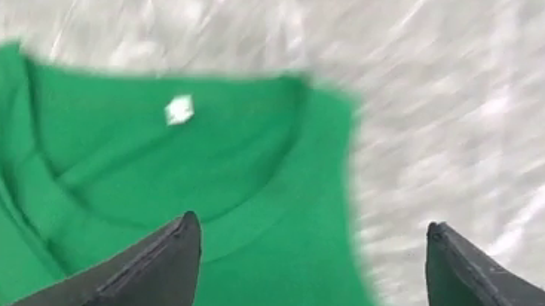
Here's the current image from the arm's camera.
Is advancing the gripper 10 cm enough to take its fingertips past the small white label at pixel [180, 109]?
nope
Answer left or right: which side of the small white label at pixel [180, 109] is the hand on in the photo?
right
